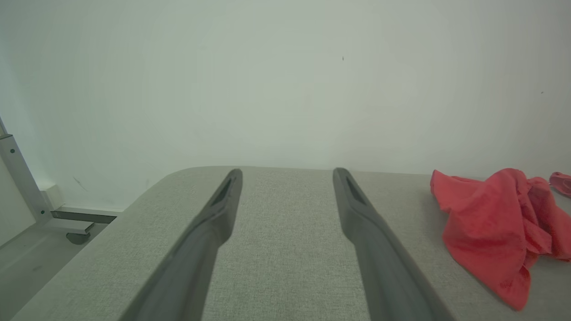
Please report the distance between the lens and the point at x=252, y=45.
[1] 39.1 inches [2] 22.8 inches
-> 2
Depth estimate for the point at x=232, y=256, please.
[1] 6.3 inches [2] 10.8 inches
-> 2
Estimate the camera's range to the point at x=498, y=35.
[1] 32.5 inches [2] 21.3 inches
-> 2
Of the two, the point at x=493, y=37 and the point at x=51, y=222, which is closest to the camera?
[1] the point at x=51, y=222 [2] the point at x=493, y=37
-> 2
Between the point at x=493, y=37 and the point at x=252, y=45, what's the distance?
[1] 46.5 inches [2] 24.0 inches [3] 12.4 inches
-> 2
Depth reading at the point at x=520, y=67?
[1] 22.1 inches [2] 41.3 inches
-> 1
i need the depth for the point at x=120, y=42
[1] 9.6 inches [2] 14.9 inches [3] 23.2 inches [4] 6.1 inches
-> 3
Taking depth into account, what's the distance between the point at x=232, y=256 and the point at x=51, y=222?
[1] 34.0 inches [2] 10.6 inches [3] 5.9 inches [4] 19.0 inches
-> 1
